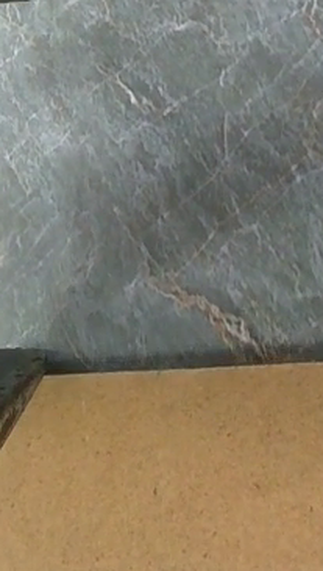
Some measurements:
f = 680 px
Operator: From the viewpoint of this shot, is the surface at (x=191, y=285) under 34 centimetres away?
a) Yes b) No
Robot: a
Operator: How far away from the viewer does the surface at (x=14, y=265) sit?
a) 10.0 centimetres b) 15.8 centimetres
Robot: b
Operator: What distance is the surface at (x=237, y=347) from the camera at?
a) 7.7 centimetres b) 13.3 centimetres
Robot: b
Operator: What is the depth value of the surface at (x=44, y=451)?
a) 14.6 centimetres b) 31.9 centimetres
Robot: a
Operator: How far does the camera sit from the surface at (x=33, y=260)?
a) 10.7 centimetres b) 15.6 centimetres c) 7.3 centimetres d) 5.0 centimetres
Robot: b
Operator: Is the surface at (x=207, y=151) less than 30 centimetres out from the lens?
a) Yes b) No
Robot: a
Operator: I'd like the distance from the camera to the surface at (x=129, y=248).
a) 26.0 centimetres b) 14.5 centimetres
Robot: b
